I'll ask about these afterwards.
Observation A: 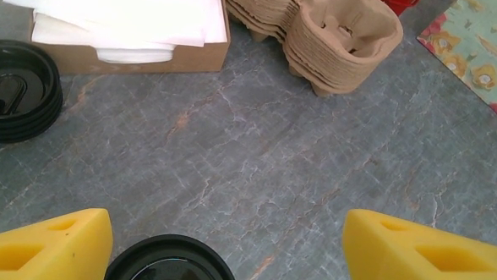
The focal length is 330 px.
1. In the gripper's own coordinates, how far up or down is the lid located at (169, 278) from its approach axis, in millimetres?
102 millimetres down.
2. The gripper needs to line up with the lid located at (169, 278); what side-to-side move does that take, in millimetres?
Probably 33 millimetres to the left.
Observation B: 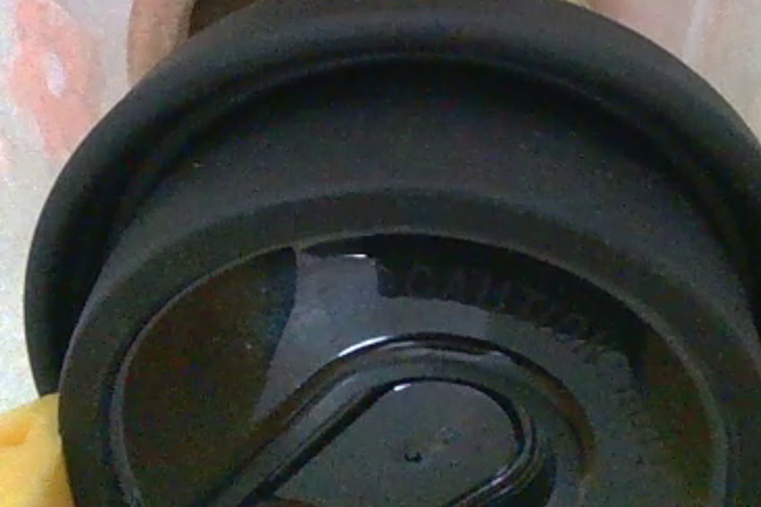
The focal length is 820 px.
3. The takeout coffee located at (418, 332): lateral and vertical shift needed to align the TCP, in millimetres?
It needs 1 millimetre to the left and 23 millimetres up.
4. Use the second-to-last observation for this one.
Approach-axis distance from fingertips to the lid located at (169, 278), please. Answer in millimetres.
Around 57 millimetres to go.
